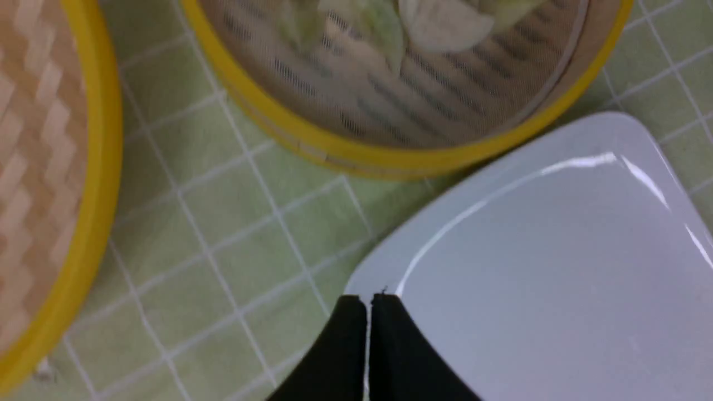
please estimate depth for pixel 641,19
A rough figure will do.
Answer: 36 centimetres
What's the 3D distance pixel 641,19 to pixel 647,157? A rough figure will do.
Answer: 11 centimetres
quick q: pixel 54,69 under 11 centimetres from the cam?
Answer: No
